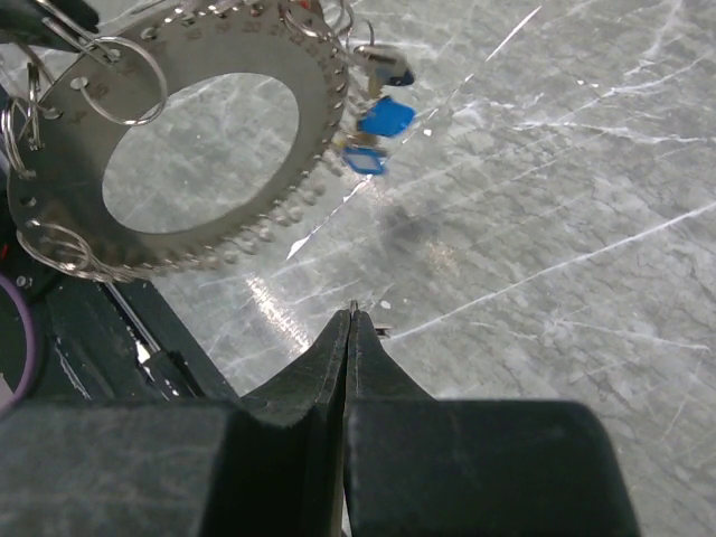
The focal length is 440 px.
Question: Could you estimate how far pixel (644, 225) is from the camera? Report lengths in millimetres. Return JSON.
Answer: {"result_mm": 306}

Question: From this vantage point, how far off is pixel (64, 214)? Report lengths in millimetres. Return JSON.
Answer: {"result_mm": 132}

Question: Tell me how far into the scene pixel (657, 149) sits, measured from the camera. Report lengths in millimetres. Return JSON.
Answer: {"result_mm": 314}

Question: closer one? pixel (300, 166) / pixel (646, 196)
Return JSON.
Answer: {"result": "pixel (300, 166)"}

Question: What's the distance from my viewpoint to pixel (278, 323)? Report lengths in millimetres. Return JSON.
Answer: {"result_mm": 350}

Question: Depth to pixel (571, 163), please. Report lengths in millimetres. Return JSON.
Answer: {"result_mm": 325}

